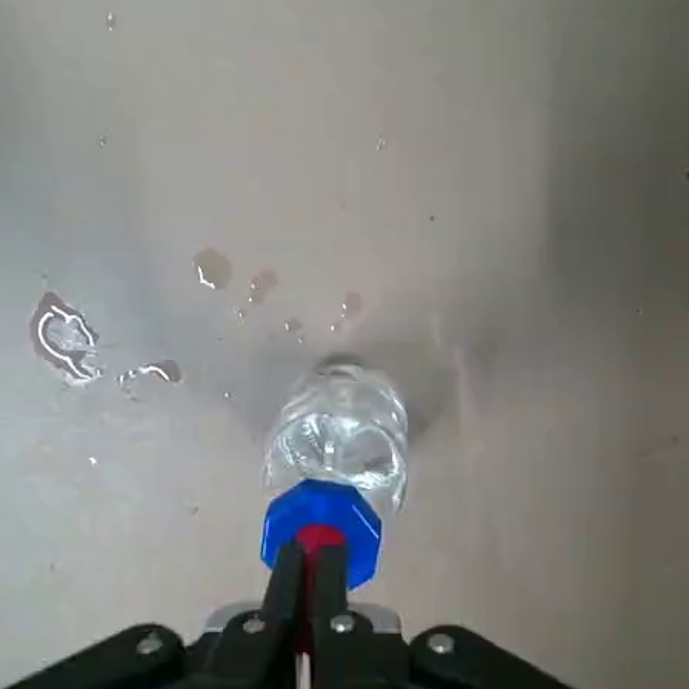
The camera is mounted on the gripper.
To get the tool pointing straight at the dropper bottle at pixel (332, 454), which way do I go and by how much (millimeters)?
right: 3, up: 17
Given the gripper's current pointing direction, how far ahead of the fingertips is the dropper bottle at pixel (332, 454) (millimeters)?
57
